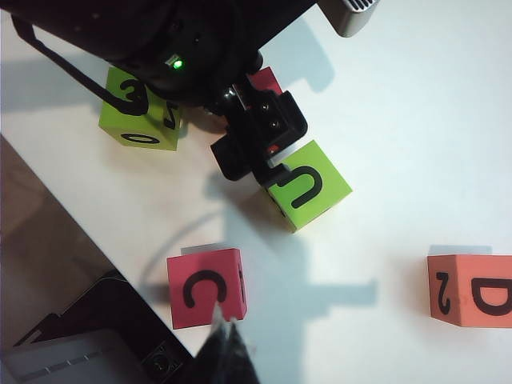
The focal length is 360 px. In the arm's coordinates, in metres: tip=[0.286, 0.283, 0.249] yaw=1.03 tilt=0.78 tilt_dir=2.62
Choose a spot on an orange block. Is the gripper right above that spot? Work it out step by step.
Orange block: pixel (470, 286)
Going straight down, the gripper lands at: (256, 294)
Offset right in the picture: about 0.154 m
Offset up in the picture: about 0.012 m
Picture right, in the arm's axes = (cos(yaw), sin(yaw)) = (cos(1.03), sin(1.03)) = (0.515, 0.857)
Picture up, in the arm's axes = (-sin(yaw), cos(yaw)) = (-0.857, 0.515)
Move = offset right * picture right + offset up * picture up = 0.154 * (0.515, 0.857) + 0.012 * (-0.857, 0.515) = (0.069, 0.138) m
Goal = tip + move = (0.286, 0.283) + (0.069, 0.138) = (0.355, 0.421) m
Distance to move = sqrt(0.069^2 + 0.138^2) = 0.154 m
Lined up (within 0.02 m)? 0.154 >= 0.02, so no
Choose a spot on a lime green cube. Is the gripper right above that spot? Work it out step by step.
Lime green cube: pixel (154, 130)
Going straight down, the gripper lands at: (256, 294)
Offset right in the picture: about -0.082 m
Offset up in the picture: about 0.126 m
Picture right, in the arm's axes = (cos(yaw), sin(yaw)) = (cos(1.03), sin(1.03)) = (0.515, 0.857)
Picture up, in the arm's axes = (-sin(yaw), cos(yaw)) = (-0.857, 0.515)
Move = offset right * picture right + offset up * picture up = -0.082 * (0.515, 0.857) + 0.126 * (-0.857, 0.515) = (-0.150, -0.005) m
Goal = tip + move = (0.286, 0.283) + (-0.150, -0.005) = (0.136, 0.278) m
Distance to move = sqrt((-0.150)^2 + (-0.005)^2) = 0.150 m
Lined up (within 0.02 m)? 0.150 >= 0.02, so no
